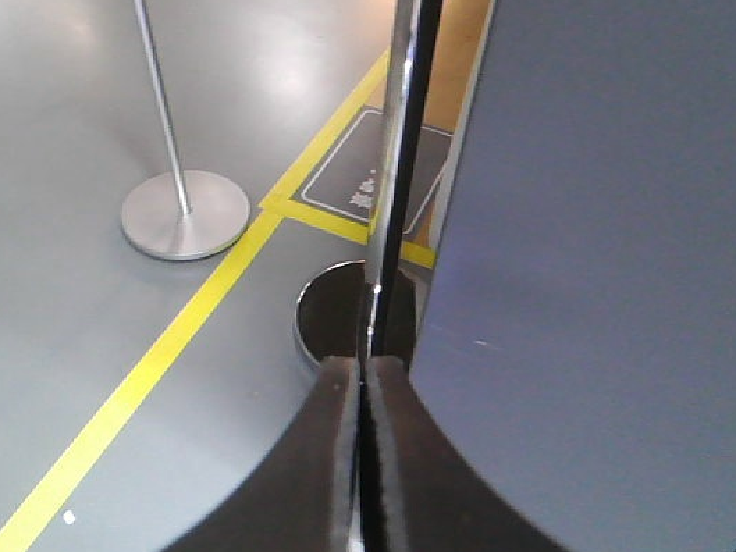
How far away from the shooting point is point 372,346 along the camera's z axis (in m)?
1.256

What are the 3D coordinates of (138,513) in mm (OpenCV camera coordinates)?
(-350, 361, 1075)

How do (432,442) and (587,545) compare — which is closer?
(432,442)

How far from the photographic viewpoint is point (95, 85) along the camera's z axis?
1.836 metres

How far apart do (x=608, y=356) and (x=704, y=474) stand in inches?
6.42

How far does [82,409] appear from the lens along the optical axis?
3.892 ft

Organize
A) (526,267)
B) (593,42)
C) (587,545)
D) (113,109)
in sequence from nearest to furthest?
(593,42), (526,267), (587,545), (113,109)

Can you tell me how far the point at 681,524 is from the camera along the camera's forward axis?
0.713 metres

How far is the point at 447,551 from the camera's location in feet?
0.217

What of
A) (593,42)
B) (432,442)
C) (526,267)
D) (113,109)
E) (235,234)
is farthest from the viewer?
(113,109)

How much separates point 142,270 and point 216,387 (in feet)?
1.085

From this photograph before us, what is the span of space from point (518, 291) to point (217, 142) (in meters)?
1.276

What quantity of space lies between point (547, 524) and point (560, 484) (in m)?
0.090

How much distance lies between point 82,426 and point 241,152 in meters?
0.775

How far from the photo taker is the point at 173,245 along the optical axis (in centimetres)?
141.1

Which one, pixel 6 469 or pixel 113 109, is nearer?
pixel 6 469

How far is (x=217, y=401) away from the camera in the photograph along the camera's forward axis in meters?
1.210

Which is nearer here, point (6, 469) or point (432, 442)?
point (432, 442)

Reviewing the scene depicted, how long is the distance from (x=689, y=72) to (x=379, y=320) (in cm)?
87.7

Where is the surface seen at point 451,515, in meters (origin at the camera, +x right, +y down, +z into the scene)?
(0.009, 0.025, 0.073)

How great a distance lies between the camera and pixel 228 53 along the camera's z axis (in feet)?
6.540

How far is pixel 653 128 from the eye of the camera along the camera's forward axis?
0.441m

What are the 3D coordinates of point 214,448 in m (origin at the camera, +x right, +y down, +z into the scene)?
(-0.252, 0.283, 1.152)
